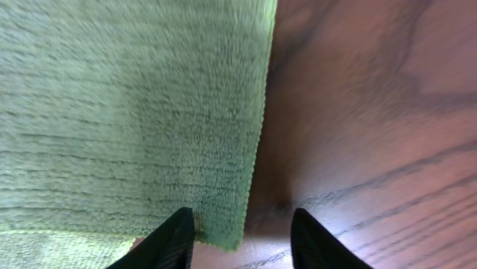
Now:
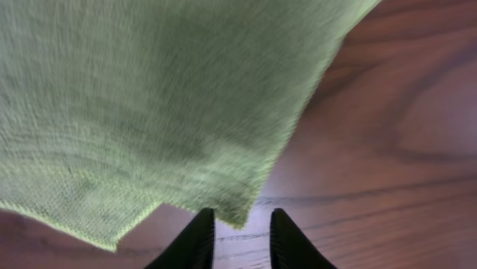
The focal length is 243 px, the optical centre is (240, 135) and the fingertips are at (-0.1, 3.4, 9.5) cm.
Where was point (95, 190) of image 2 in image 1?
[51, 242]
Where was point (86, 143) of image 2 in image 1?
[27, 191]
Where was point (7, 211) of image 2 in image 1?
out of view
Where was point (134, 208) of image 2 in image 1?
[104, 254]
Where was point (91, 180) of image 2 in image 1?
[42, 233]
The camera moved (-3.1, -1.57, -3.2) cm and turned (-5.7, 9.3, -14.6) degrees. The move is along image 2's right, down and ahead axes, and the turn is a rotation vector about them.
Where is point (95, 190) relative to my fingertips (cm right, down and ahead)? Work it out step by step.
Match in image 1: (51, 242)
Lens distortion: small
Without the rotation = (51, 242) rotated by (5.7, -9.3, 14.6) degrees = (-36, 167)
Disparity in x = -36 − 95 = -131 px
Pixels from centre = -36 − 240 = -276 px
Depth = (focal length × move right − pixels from centre × move ahead) / disparity = (243 × (-3.1) − (-276) × (-3.2)) / (-131) = (-753.3 − 883.2) / (-131) = -1636.5 / (-131) = 12.5 cm
Right of the camera ≈ -7.6 cm
Down from the camera ≈ 2.9 cm
Offset = (right, down, depth) − fingertips = (-7.6, 2.9, 12.5) − (-0.1, 3.4, 9.5) = (-7.5, -0.5, 3.0) cm
Between the fingers? no
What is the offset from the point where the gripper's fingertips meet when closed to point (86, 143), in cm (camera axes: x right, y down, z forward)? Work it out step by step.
Match in image 1: (27, 191)
Lens distortion: small
Without the rotation = (27, 191) rotated by (5.7, -9.3, 14.6) degrees = (-59, 104)
Disparity in x = -59 − 86 = -145 px
Pixels from centre = -59 − 240 = -299 px
Depth = (focal length × move right − pixels from centre × move ahead) / disparity = (243 × (-3.1) − (-299) × (-3.2)) / (-145) = (-753.3 − 956.8) / (-145) = -1710.1 / (-145) = 11.8 cm
Right of the camera = (x − centre x) × depth / focal length = (86 − 240) × 11.8 / 243 = -7.5 cm
Down from the camera = (y − centre y) × depth / focal length = (143 − 135) × 11.8 / 243 = 0.4 cm
Offset = (right, down, depth) − fingertips = (-7.5, 0.4, 11.8) − (-0.1, 3.4, 9.5) = (-7.4, -3.0, 2.3) cm
Between the fingers? no
